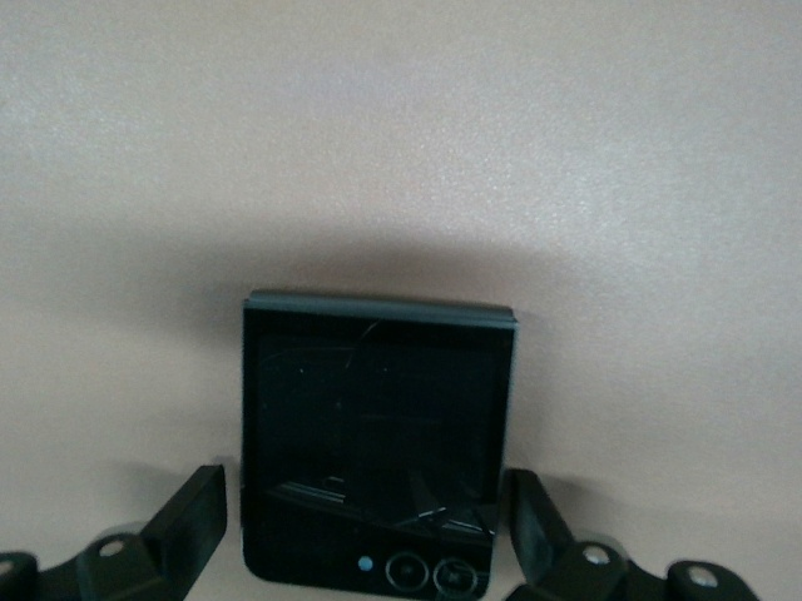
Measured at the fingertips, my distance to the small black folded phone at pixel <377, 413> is 1.8 inches.
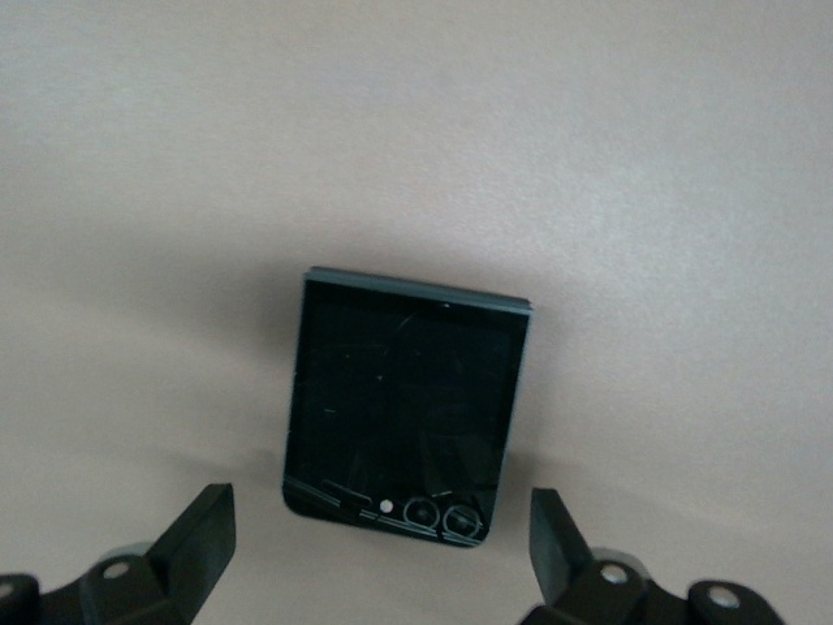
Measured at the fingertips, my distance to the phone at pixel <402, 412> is 1.1 inches.
